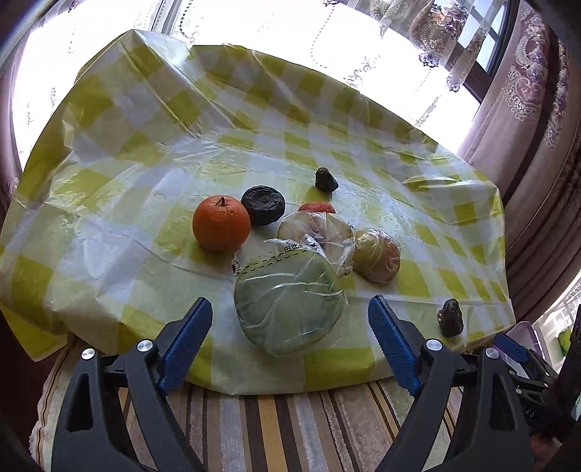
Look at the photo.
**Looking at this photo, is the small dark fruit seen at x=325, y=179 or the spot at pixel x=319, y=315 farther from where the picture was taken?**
the small dark fruit seen at x=325, y=179

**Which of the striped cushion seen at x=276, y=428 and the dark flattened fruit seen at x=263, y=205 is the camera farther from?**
the dark flattened fruit

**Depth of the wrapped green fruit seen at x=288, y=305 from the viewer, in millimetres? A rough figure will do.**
117 mm

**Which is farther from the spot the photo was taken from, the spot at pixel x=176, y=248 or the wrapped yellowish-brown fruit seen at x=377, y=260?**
the wrapped yellowish-brown fruit seen at x=377, y=260

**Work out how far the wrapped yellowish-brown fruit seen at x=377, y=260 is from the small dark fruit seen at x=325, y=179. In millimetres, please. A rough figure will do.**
140 mm

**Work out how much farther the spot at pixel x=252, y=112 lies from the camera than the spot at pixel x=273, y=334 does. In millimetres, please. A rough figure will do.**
324 mm

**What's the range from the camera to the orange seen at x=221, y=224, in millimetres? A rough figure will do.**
149 mm

